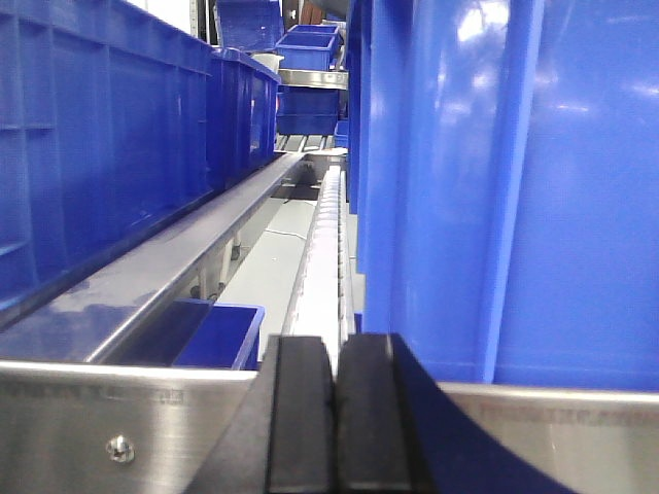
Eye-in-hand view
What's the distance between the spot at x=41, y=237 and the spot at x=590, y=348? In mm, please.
262
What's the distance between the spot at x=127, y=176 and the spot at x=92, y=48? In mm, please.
94
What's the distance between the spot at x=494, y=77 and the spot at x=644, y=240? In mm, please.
78
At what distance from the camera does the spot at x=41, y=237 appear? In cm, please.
26.6
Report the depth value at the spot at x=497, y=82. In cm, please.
16.8
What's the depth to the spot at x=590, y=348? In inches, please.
7.7
